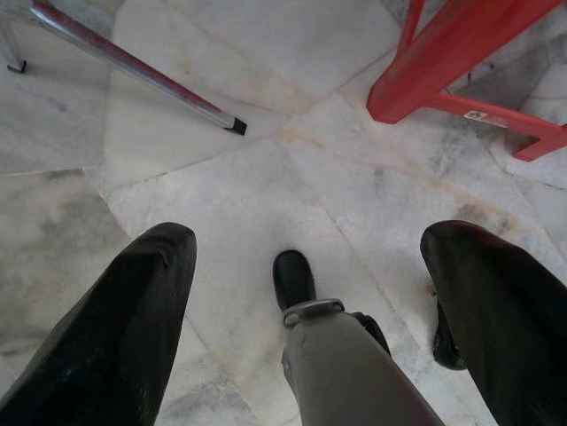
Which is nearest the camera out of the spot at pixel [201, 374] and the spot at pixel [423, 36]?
The spot at pixel [423, 36]
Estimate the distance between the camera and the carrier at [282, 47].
Not in this picture
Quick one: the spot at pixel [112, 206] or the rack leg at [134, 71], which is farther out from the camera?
The spot at pixel [112, 206]
